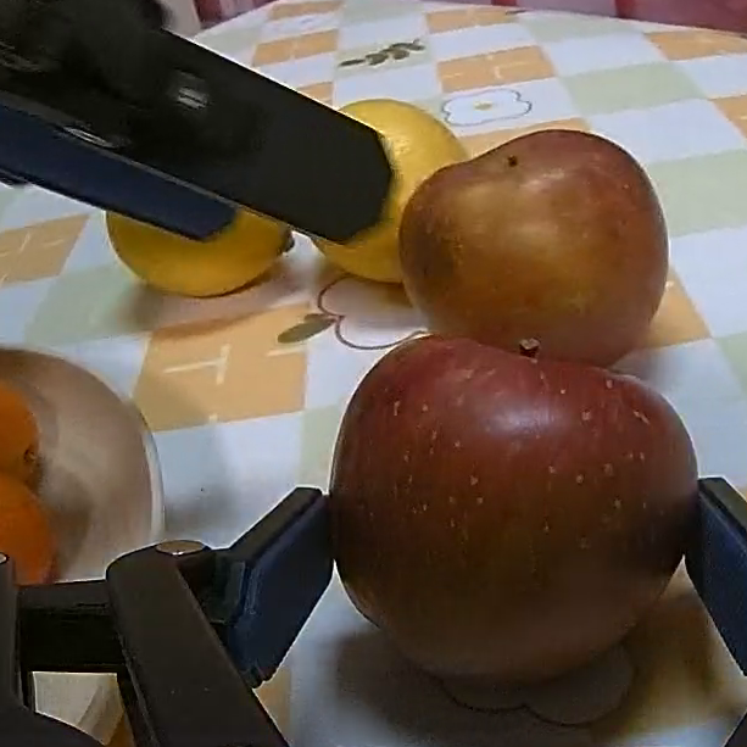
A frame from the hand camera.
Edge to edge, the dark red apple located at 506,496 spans 5 centimetres.
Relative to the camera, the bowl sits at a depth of 21 centimetres.
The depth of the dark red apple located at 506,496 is 12 centimetres.
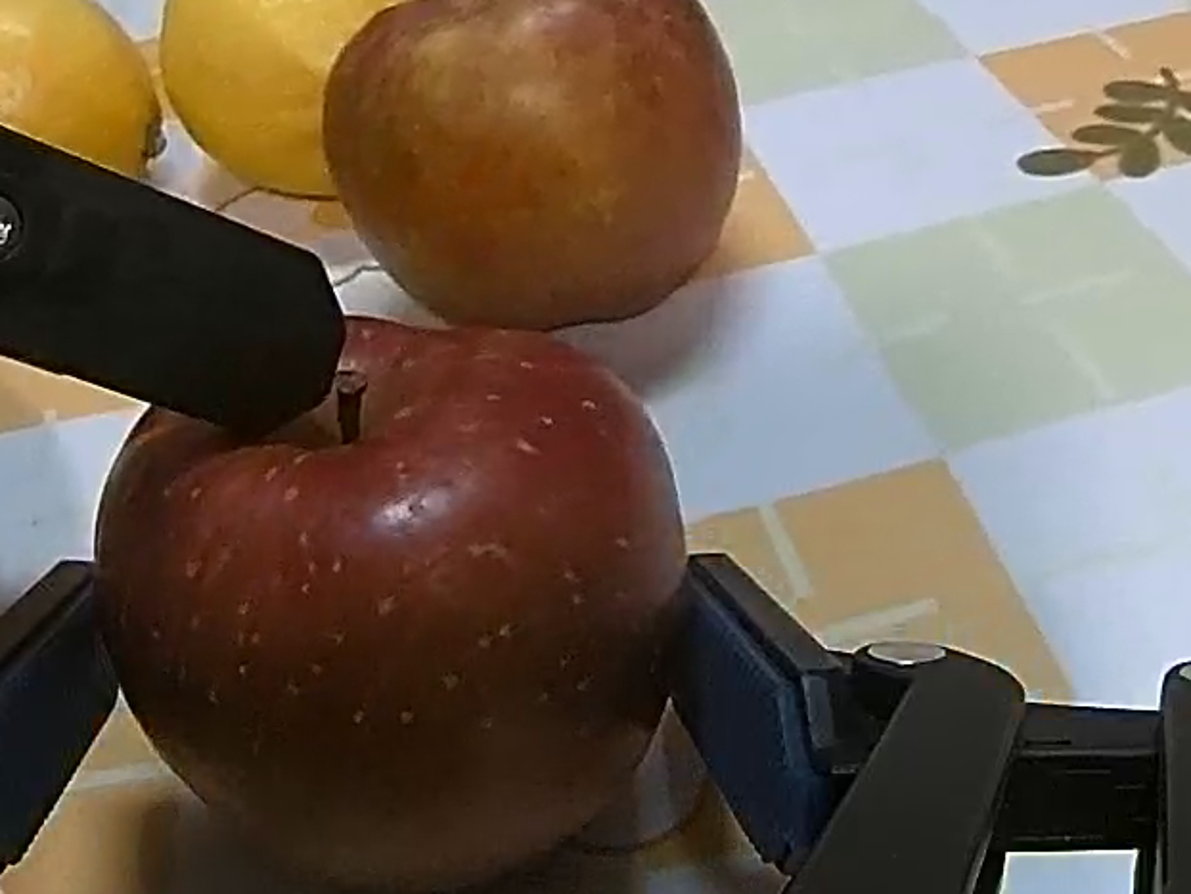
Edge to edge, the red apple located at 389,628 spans 5 centimetres.
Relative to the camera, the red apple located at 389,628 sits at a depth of 11 centimetres.
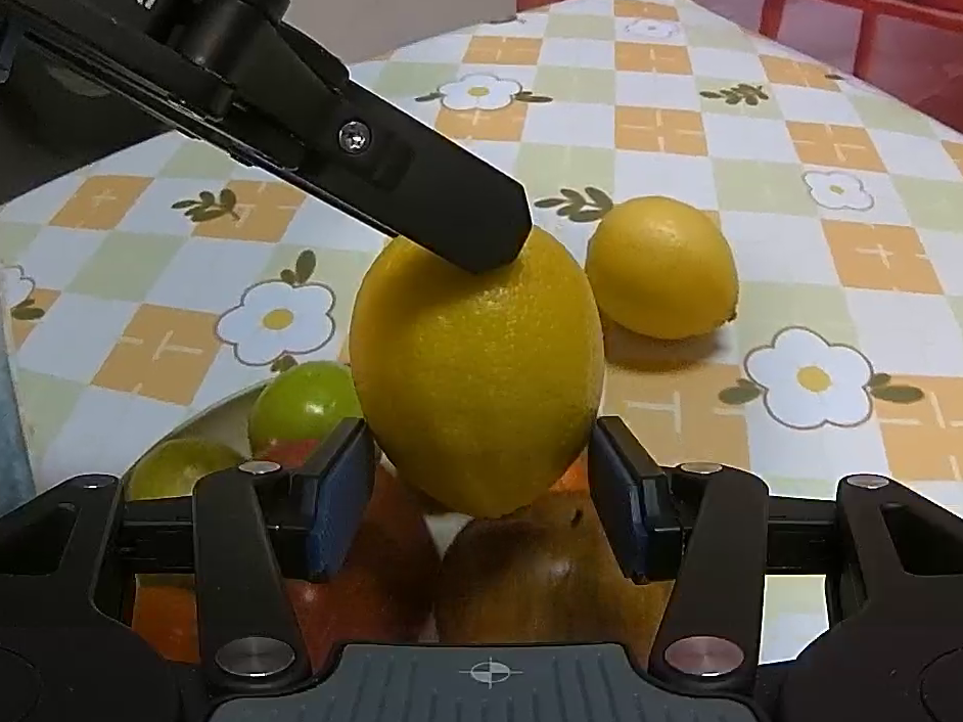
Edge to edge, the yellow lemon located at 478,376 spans 5 centimetres.
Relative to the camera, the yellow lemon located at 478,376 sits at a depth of 13 centimetres.
